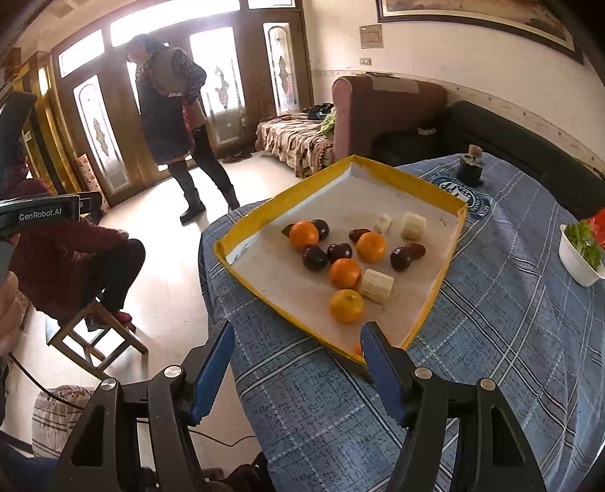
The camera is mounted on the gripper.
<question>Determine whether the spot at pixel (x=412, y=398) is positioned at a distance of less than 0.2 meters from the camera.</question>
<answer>Yes.</answer>
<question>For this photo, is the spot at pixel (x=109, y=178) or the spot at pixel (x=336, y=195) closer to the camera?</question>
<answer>Should be the spot at pixel (x=336, y=195).</answer>
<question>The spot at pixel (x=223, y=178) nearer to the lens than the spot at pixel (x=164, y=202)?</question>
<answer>Yes.</answer>
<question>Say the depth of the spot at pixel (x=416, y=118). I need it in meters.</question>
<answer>The depth is 1.37 meters.</answer>
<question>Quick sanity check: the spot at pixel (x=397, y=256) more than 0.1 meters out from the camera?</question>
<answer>Yes.</answer>
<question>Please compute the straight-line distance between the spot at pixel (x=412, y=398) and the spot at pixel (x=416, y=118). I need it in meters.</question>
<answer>The distance is about 1.80 meters.</answer>
